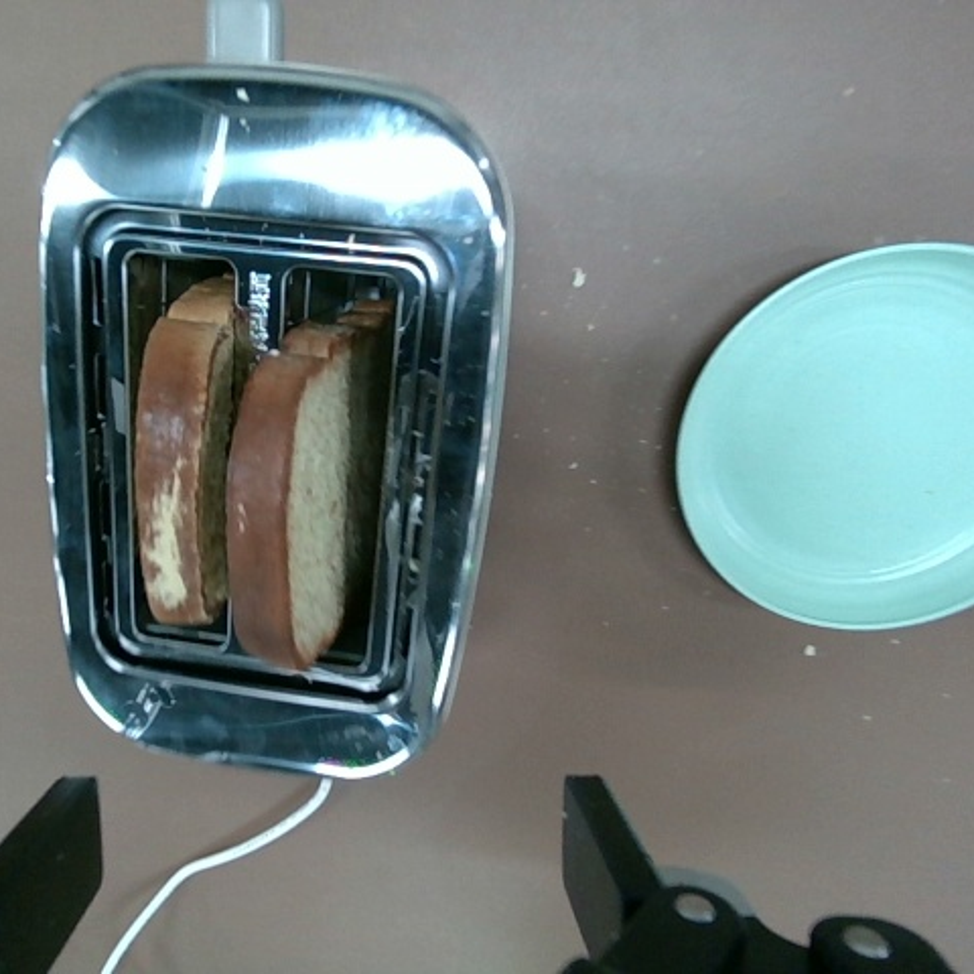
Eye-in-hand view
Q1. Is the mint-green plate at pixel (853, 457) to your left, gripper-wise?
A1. No

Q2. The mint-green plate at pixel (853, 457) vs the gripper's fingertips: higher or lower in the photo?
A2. Higher

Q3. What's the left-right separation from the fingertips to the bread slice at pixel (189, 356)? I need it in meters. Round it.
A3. 0.04 meters left

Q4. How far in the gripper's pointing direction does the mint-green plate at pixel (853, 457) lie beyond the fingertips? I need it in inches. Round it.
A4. 10 inches

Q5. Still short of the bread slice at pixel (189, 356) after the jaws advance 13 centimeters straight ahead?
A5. No

